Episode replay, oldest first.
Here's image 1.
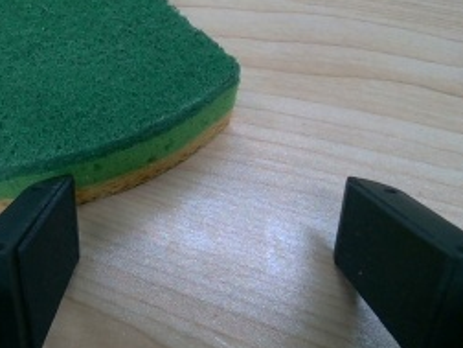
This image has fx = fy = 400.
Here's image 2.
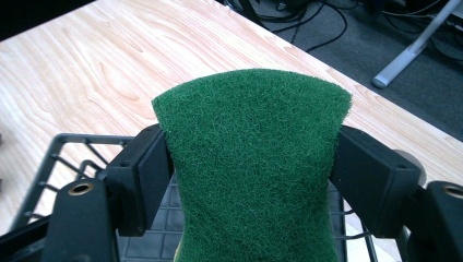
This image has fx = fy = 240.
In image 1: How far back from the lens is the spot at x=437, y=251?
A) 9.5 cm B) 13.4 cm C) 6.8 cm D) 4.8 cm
C) 6.8 cm
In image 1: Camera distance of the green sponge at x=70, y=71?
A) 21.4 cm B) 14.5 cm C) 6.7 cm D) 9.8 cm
D) 9.8 cm
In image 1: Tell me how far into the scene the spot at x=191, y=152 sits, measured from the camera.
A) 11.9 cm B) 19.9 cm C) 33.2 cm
A) 11.9 cm
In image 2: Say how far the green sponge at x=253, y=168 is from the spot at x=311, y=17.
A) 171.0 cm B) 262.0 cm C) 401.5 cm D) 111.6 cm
A) 171.0 cm
